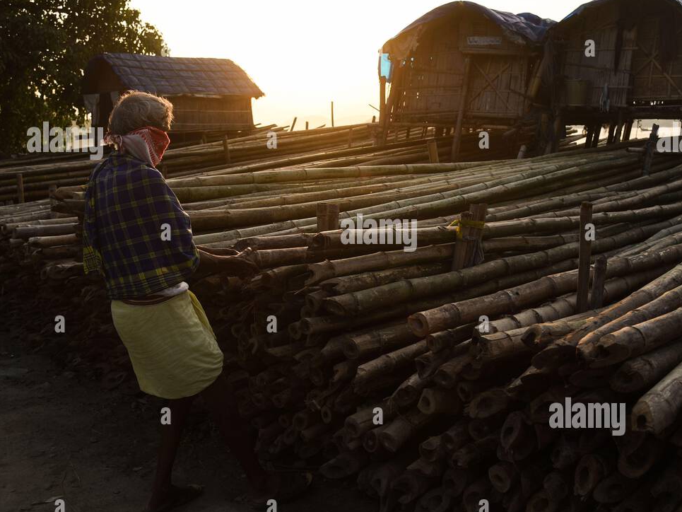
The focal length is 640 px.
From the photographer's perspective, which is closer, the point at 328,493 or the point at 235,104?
the point at 328,493

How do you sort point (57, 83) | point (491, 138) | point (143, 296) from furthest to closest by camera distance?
1. point (57, 83)
2. point (491, 138)
3. point (143, 296)

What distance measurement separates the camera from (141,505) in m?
4.24

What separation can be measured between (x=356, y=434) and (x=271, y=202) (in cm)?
335

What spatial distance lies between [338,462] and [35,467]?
2.30m

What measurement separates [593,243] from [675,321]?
8.12 feet

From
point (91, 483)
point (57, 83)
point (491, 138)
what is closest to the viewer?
point (91, 483)

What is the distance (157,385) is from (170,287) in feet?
2.05

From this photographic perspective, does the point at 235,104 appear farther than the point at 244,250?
Yes

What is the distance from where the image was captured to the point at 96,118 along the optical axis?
19934 millimetres

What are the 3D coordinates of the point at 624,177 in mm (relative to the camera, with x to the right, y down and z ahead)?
(4416, -1230, 9711)

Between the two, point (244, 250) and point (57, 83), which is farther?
point (57, 83)

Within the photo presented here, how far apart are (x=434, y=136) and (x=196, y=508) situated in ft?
47.0

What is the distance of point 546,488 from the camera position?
3.31m

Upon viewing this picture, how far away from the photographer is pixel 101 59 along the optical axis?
740 inches

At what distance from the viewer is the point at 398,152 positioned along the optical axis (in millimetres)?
12229

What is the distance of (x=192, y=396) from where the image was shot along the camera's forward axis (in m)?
3.94

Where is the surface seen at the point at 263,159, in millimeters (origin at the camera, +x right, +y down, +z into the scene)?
(-1676, -2090, 13978)

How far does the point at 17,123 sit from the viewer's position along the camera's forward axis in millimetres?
20900

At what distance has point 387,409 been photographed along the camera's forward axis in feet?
13.2

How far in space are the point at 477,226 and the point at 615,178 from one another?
548 cm

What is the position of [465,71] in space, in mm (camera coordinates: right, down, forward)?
(2938, -4344, 14958)

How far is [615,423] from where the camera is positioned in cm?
310
